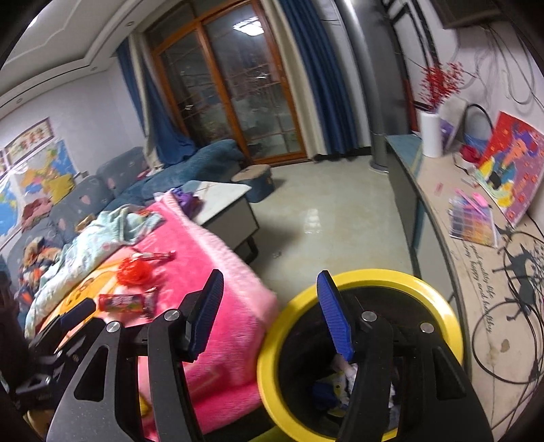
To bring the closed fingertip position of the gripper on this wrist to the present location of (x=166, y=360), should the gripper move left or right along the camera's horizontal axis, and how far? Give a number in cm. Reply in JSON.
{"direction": "left", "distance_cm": 3.6}

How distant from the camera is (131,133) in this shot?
105.80 inches

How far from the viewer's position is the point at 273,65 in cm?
184.9

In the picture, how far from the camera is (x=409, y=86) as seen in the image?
3.780 feet

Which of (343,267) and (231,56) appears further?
(231,56)

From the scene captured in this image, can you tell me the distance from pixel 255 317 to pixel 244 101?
2.563 metres

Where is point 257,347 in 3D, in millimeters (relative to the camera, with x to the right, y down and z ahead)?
(-17, 169, 250)

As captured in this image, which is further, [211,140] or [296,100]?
[211,140]

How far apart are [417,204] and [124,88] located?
12.663 ft

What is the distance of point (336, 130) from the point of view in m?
1.759

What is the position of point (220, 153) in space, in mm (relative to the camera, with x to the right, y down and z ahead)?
(-539, -749, 2118)

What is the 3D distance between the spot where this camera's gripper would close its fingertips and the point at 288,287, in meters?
0.897

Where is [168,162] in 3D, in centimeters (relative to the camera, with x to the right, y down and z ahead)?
(-125.8, -75.8, 229.6)

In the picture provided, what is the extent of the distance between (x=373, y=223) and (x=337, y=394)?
40.44 inches

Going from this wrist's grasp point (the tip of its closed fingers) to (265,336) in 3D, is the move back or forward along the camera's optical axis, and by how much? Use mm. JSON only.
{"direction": "forward", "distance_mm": 136}

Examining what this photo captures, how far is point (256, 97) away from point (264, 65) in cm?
42.3

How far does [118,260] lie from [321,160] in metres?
2.098

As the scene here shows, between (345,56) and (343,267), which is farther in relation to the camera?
(345,56)

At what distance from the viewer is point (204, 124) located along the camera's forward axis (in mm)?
2524

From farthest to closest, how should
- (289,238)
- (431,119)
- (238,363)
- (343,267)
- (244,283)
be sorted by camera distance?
1. (289,238)
2. (343,267)
3. (431,119)
4. (244,283)
5. (238,363)

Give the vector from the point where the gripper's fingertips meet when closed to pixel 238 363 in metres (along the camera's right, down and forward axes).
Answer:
(-0.042, 0.144, 0.094)

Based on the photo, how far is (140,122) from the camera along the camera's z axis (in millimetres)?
2213

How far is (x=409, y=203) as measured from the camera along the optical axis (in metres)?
0.714

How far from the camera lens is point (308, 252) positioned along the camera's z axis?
112.8 cm

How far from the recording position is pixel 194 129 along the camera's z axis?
2.598m

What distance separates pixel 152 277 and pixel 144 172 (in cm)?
274.8

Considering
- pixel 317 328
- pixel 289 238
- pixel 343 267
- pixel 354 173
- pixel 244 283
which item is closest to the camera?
pixel 244 283
